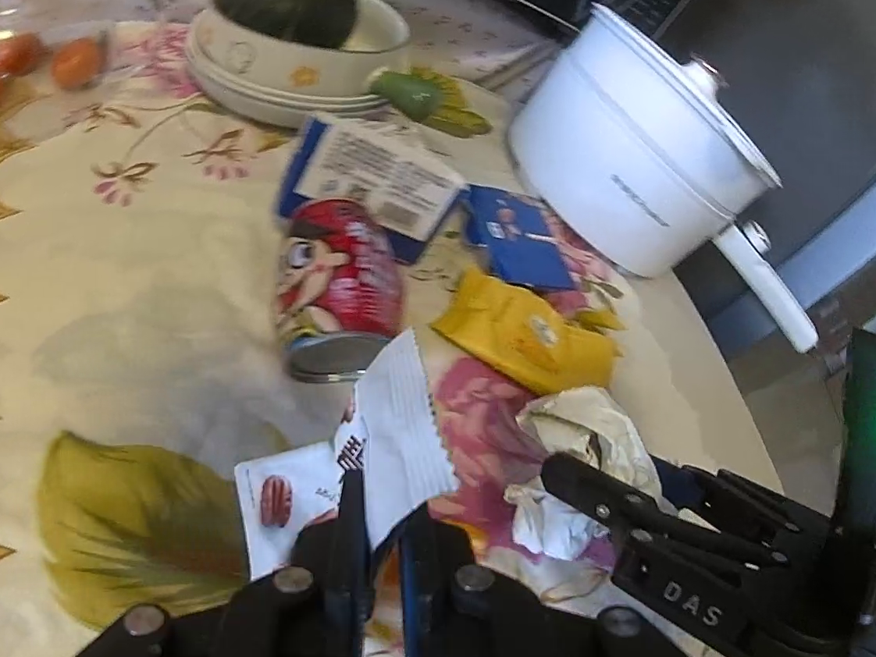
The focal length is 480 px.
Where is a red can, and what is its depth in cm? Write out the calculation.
Position in the image: (340, 282)
Opposite edges: (277, 289), (402, 289)
Size in pixels = 402 − 277 = 125 px
True size ≈ 5.6 cm
Depth = focal length × true size / size in pixels = 480 × 5.6 / 125 = 21.5 cm
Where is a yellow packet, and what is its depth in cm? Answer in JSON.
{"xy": [496, 321], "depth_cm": 27.0}
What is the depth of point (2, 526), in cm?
13.4
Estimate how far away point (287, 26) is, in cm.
23.7
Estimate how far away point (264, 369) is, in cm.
21.6
